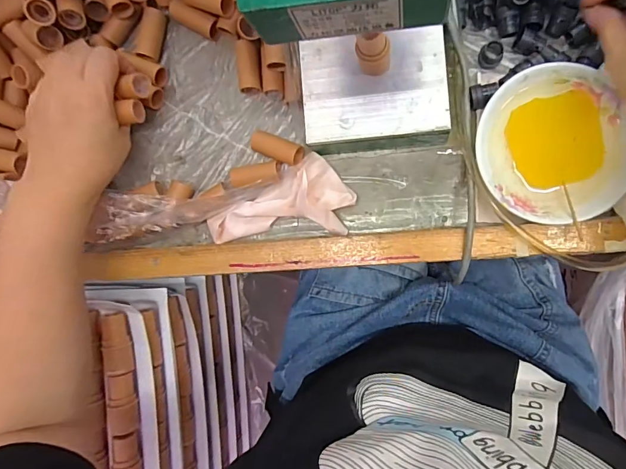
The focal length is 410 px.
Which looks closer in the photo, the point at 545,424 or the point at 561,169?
the point at 545,424

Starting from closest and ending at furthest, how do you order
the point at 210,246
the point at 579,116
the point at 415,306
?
1. the point at 579,116
2. the point at 210,246
3. the point at 415,306

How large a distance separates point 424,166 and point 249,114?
0.583 feet

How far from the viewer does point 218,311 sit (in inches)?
23.38

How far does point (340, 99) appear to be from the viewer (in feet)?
1.14

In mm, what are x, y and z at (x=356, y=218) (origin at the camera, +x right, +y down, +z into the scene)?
(42, -15, 392)

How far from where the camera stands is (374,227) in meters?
0.39

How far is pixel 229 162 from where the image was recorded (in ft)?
1.37

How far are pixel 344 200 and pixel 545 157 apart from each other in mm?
180

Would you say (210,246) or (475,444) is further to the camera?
(210,246)

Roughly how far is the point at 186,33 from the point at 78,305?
0.27 metres

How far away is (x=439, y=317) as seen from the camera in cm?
46.7

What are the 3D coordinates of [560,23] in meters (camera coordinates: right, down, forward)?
(0.218, -0.186, 0.338)

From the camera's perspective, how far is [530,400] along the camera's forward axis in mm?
286

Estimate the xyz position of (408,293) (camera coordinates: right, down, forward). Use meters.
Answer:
(0.103, 0.063, 0.434)

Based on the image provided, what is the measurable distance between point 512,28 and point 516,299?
10.66 inches

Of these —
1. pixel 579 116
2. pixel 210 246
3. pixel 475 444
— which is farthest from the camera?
pixel 210 246

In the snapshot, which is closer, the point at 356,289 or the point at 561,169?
the point at 561,169

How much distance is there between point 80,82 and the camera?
351 millimetres

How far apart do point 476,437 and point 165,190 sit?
1.123 feet

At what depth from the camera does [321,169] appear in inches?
15.30

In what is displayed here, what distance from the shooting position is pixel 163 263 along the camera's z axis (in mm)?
411

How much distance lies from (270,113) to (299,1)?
0.24 m
